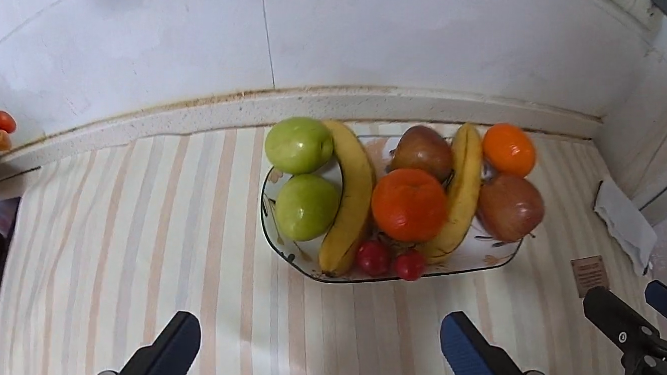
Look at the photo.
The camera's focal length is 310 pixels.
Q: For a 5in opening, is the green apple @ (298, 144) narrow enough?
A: yes
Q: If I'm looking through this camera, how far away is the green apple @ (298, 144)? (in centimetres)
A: 25.4cm
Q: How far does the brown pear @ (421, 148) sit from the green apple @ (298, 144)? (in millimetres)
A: 109mm
